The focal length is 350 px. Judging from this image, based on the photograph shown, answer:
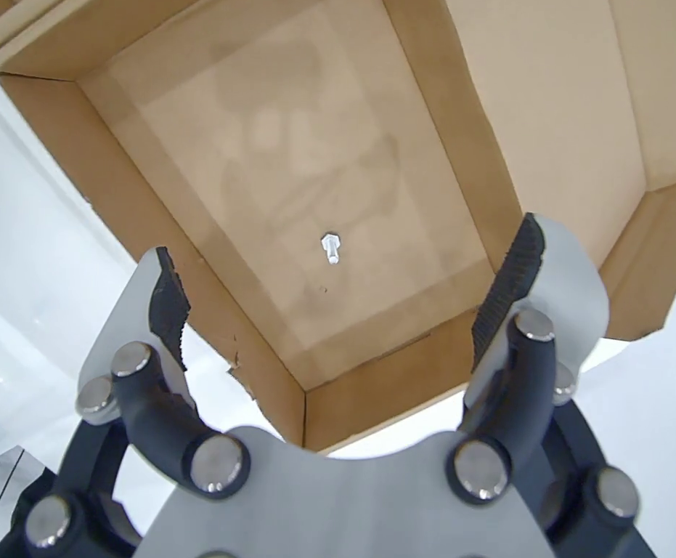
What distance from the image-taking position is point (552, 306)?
3.40 inches

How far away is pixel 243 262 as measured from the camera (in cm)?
27.7

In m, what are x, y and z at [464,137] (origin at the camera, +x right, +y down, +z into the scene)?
(0.080, -0.091, 0.213)

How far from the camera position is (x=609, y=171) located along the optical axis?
26.3cm

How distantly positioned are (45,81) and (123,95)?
4.1 cm

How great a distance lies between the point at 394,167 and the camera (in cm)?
25.1

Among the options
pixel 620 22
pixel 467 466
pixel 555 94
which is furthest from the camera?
pixel 620 22

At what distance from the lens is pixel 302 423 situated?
0.306m

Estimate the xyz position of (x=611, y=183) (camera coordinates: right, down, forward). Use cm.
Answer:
(22.6, -7.7, 26.7)

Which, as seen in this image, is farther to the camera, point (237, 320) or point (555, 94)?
point (237, 320)

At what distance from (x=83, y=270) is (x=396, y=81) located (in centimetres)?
27.4

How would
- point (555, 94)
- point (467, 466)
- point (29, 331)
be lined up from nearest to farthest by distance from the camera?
1. point (467, 466)
2. point (555, 94)
3. point (29, 331)

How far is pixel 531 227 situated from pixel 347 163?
6.70 inches

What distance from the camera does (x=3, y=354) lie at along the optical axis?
30.8cm

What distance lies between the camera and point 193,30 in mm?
203

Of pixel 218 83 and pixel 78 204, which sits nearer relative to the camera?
pixel 218 83

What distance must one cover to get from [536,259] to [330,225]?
0.190 metres

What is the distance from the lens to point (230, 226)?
0.264 meters

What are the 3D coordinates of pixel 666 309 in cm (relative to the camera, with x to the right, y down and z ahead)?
(22.8, 2.4, 22.9)

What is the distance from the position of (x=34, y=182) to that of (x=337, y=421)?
28.6cm

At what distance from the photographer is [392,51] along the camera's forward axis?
0.214 meters

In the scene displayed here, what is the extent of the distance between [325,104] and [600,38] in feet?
0.758

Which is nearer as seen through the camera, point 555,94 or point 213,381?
point 555,94
